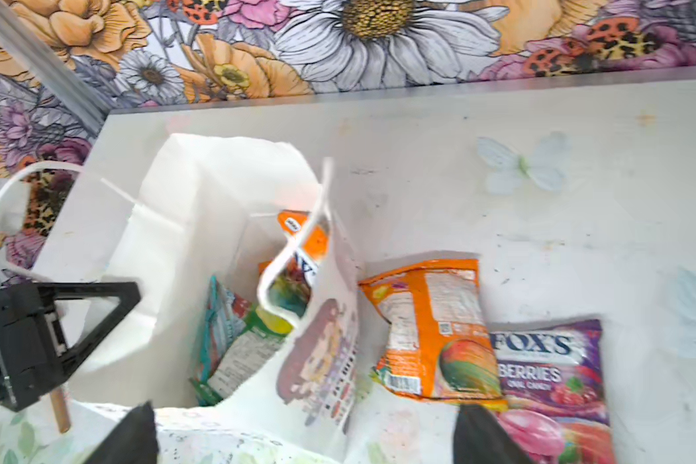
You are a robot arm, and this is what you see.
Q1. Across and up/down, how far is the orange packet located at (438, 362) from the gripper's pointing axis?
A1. right 13 cm, down 26 cm

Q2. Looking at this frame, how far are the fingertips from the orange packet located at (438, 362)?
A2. 38 cm

